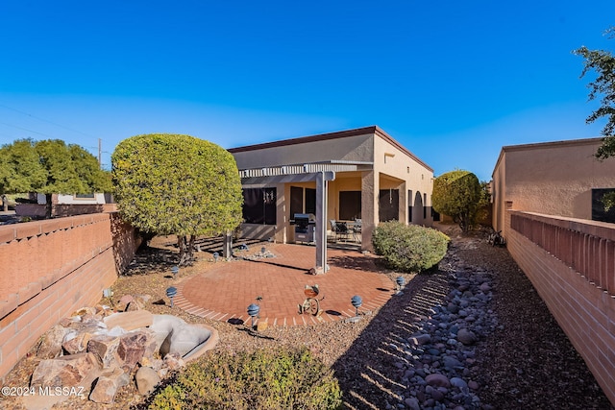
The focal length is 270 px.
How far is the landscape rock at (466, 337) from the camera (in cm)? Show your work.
Opposite edges: (456, 337), (476, 337)
Real size ≈ 32.0 cm
Apparent size = 476 - 456 = 20 px
Distance from the camera = focal length × real size / apparent size = 270 × 32.0 / 20 = 432.0 cm
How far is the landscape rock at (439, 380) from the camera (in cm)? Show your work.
Opposite edges: (425, 378), (450, 383)
Real size ≈ 31.7 cm
Apparent size = √((450 - 425)² + (383 - 378)²) = 25 px
Distance from the camera = focal length × real size / apparent size = 270 × 31.7 / 25 = 342.4 cm
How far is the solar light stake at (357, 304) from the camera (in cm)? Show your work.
Opposite edges: (352, 296), (359, 314)
Real size ≈ 36.1 cm
Apparent size = √((359 - 352)² + (314 - 296)²) = 19 px
Distance from the camera = focal length × real size / apparent size = 270 × 36.1 / 19 = 513.0 cm
